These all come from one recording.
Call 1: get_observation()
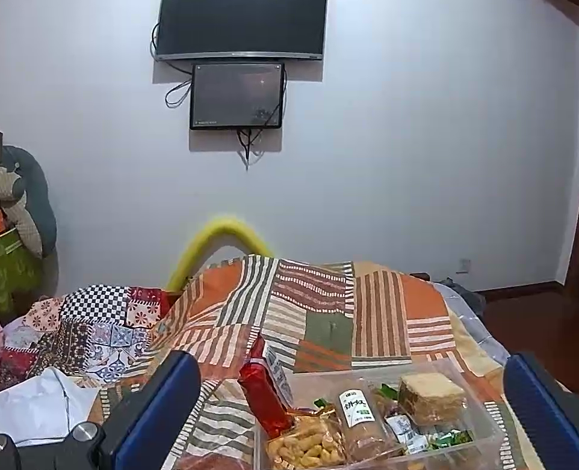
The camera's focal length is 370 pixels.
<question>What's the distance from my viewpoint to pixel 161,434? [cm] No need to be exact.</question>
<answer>9 centimeters</answer>
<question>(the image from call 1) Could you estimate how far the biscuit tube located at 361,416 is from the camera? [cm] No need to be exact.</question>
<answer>32 centimeters</answer>
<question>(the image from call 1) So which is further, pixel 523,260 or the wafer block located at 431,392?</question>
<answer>pixel 523,260</answer>
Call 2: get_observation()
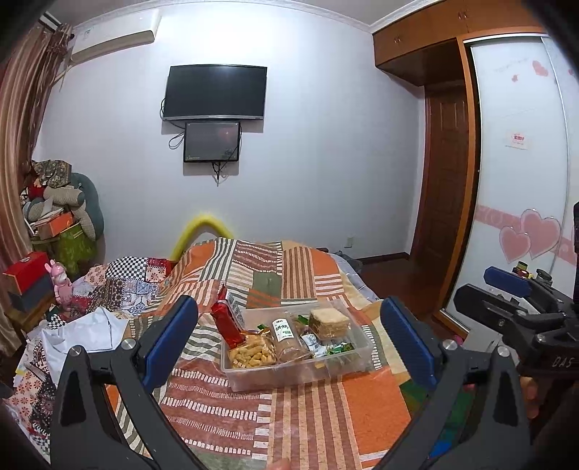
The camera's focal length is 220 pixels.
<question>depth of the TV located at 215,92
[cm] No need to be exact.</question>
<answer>125 centimeters</answer>
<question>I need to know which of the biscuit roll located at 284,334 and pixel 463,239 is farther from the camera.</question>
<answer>pixel 463,239</answer>
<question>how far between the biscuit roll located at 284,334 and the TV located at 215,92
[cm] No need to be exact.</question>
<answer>156 centimeters</answer>
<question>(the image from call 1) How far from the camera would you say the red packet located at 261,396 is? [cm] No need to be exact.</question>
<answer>35 centimeters</answer>
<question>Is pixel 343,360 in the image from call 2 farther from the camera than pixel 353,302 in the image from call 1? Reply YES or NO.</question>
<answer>NO</answer>
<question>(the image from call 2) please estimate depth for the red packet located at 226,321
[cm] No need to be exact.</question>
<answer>34 centimeters</answer>
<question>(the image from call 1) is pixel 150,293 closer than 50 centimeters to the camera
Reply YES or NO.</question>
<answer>NO</answer>
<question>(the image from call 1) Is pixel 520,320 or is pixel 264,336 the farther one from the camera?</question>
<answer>pixel 520,320</answer>
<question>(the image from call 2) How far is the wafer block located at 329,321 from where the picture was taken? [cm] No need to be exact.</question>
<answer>37 centimeters</answer>
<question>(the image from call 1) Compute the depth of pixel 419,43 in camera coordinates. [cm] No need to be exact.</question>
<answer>155 centimeters</answer>
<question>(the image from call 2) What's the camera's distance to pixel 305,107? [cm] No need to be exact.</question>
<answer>155 centimeters</answer>
